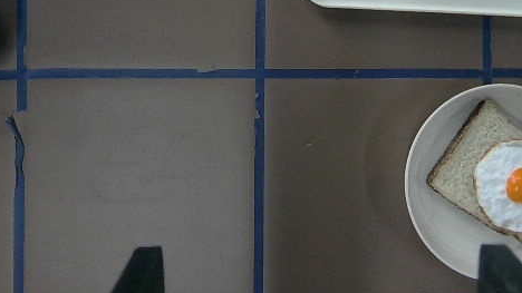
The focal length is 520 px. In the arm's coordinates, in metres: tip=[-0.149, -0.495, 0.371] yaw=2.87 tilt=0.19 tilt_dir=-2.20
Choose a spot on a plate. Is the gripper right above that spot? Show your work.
Plate: at (450, 233)
Going straight down, the gripper lands at: (268, 154)
Error right in the image ≈ 0.184 m
Error up in the image ≈ -0.085 m
Image right, in the arm's axes = (cos(yaw), sin(yaw)) = (cos(2.87), sin(2.87)) = (-0.963, 0.268)
Image up, in the arm's axes = (-sin(yaw), cos(yaw)) = (-0.268, -0.963)
Move = error right × image right + error up × image up = 0.184 × (-0.963, 0.268) + (-0.085) × (-0.268, -0.963) = (-0.154, 0.131) m
Target = tip + move = (-0.149, -0.495) + (-0.154, 0.131) = (-0.303, -0.364) m
Distance to move = √((-0.154)² + 0.131²) = 0.202 m
Lined up (within 0.02 m)? 0.202 ≥ 0.02, so no
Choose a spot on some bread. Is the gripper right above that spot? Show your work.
Bread: at (487, 127)
Going straight down, the gripper lands at: (268, 154)
Error right in the image ≈ 0.222 m
Error up in the image ≈ 0.023 m
Image right, in the arm's axes = (cos(yaw), sin(yaw)) = (cos(2.87), sin(2.87)) = (-0.963, 0.268)
Image up, in the arm's axes = (-sin(yaw), cos(yaw)) = (-0.268, -0.963)
Move = error right × image right + error up × image up = 0.222 × (-0.963, 0.268) + 0.023 × (-0.268, -0.963) = (-0.220, 0.037) m
Target = tip + move = (-0.149, -0.495) + (-0.220, 0.037) = (-0.369, -0.458) m
Distance to move = √((-0.220)² + 0.037²) = 0.223 m
Lined up (within 0.02 m)? 0.223 ≥ 0.02, so no
